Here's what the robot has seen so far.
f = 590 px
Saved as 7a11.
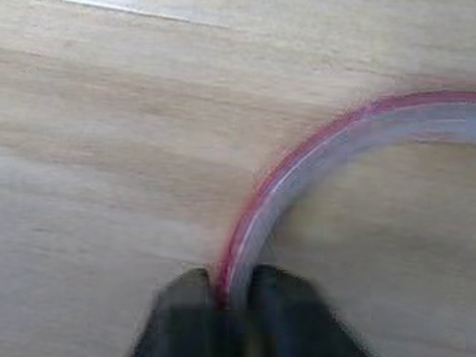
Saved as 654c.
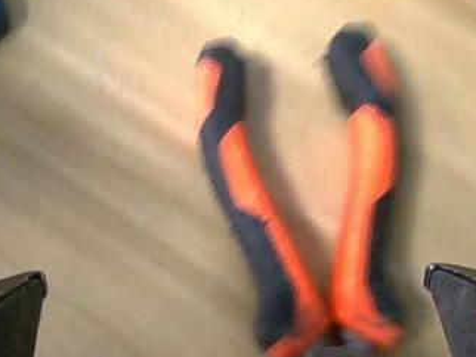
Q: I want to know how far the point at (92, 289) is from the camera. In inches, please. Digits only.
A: 6.3
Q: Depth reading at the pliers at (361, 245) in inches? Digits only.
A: 6.0
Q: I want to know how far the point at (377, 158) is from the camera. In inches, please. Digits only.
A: 6.3
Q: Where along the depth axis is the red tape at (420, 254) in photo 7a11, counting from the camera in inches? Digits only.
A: 4.2
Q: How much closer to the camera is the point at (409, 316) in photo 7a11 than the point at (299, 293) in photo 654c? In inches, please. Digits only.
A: 1.6
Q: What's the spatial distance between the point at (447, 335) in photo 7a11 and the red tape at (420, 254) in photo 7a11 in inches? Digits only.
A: 0.6
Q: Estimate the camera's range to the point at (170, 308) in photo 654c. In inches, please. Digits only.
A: 6.2
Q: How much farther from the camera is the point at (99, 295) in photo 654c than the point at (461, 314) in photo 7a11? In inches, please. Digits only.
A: 2.1
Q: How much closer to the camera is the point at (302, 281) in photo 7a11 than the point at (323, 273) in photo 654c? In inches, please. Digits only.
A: 3.1
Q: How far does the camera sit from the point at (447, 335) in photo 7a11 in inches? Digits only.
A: 4.1
